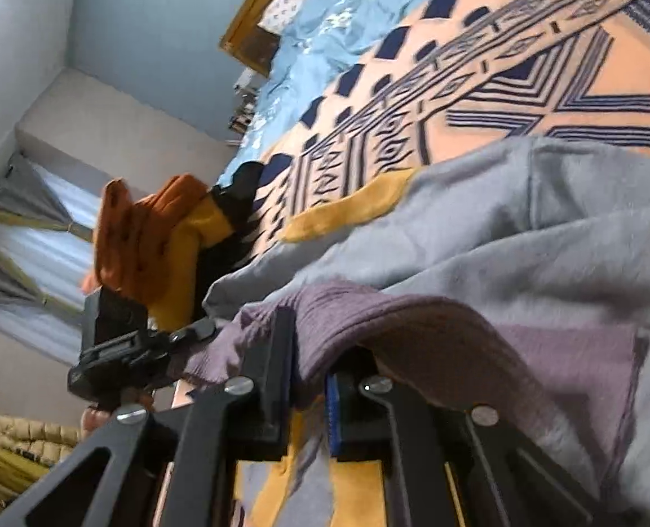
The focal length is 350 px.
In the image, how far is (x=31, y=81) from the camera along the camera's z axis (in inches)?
68.33

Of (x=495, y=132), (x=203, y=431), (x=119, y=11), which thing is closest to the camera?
(x=203, y=431)

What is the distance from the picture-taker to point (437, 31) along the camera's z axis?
0.930 ft

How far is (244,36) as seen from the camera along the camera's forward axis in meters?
1.915

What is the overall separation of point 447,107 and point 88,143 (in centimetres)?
291.2

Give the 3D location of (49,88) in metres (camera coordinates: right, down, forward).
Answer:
(-2.395, -1.467, 2.010)

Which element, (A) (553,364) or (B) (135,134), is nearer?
(A) (553,364)

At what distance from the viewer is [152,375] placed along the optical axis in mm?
319

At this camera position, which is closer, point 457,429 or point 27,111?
point 457,429

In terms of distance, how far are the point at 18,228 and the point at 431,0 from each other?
3.125 meters

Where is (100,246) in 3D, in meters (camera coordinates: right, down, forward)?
(-0.317, -0.017, 0.417)

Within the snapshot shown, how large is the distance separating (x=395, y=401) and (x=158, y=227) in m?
0.472

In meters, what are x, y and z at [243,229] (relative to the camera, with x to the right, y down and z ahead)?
(-0.136, -0.055, 0.565)

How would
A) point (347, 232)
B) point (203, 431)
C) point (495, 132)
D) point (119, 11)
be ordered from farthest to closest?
1. point (119, 11)
2. point (347, 232)
3. point (495, 132)
4. point (203, 431)

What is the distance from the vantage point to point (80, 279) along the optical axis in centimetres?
230.1

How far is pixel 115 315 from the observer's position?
0.326 meters

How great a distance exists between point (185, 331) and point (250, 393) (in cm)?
24.5

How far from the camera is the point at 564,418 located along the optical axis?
9.5 cm

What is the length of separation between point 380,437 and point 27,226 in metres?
3.146

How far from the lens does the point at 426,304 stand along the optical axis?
95mm

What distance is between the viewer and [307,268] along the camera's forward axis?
1.033 ft

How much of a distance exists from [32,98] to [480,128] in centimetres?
331.1

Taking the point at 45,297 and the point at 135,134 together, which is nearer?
the point at 45,297
